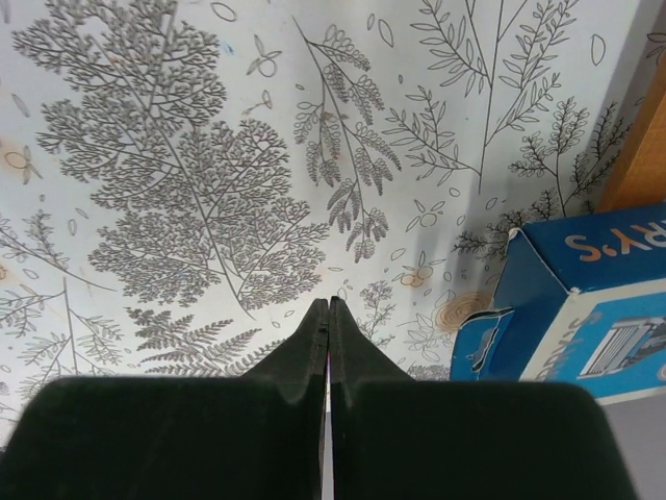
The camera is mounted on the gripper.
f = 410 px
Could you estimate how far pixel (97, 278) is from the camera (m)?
0.192 m

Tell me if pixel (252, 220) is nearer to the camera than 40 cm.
yes

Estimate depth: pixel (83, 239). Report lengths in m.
0.174 m

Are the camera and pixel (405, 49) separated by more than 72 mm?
yes

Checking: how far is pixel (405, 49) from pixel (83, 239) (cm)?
15.0 cm

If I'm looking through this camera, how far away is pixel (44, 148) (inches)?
5.6 in

